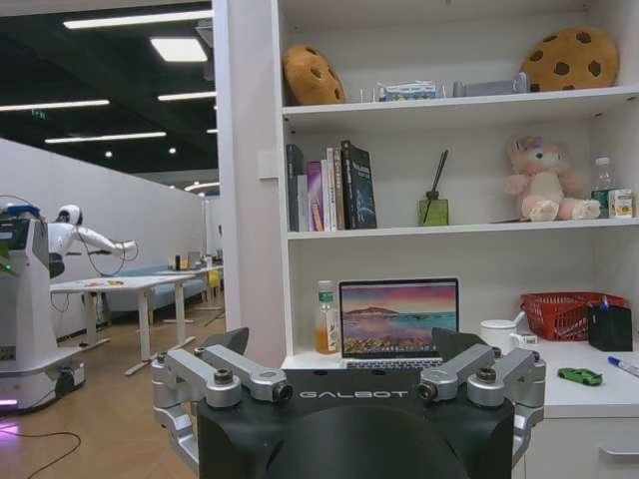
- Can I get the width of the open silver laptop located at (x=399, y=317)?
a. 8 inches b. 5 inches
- a. 8 inches
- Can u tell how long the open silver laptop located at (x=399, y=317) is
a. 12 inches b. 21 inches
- a. 12 inches
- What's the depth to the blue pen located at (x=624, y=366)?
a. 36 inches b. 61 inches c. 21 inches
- a. 36 inches
